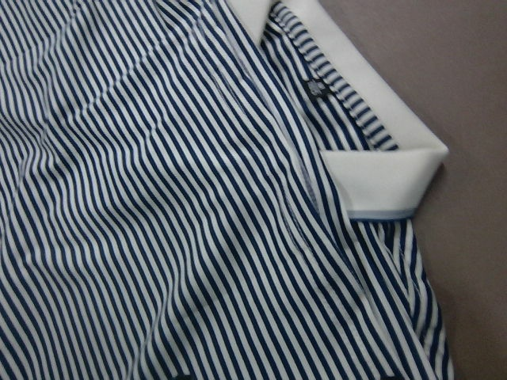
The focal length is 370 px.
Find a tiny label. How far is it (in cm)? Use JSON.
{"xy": [315, 89], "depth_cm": 22.2}
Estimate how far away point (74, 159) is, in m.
0.261
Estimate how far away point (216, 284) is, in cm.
20.9
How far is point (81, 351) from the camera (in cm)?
22.6
